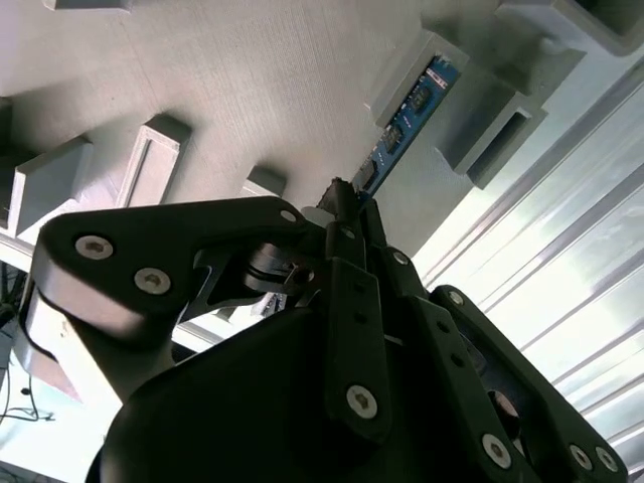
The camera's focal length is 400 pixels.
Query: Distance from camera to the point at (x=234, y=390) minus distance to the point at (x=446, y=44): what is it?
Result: Something like -6.5 centimetres.
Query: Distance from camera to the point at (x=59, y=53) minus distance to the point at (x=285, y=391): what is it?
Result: Something like 9.0 centimetres.
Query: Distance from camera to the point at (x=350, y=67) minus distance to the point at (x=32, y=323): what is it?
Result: Something like 7.7 centimetres.
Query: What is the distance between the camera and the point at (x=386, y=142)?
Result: 15.1 centimetres from the camera.
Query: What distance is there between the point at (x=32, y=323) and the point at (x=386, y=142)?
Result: Around 12.2 centimetres, point to point.
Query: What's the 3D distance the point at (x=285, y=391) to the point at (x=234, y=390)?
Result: 0.9 centimetres
